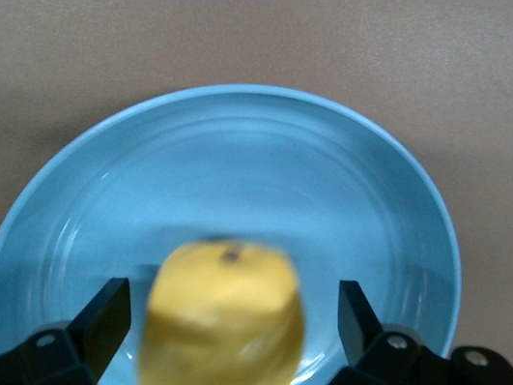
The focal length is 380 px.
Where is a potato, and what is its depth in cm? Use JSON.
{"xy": [222, 312], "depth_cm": 13.8}
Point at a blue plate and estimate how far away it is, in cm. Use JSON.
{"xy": [241, 153], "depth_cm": 15.5}
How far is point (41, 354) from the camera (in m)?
0.101
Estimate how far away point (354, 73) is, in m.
0.162
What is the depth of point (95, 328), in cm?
11.9
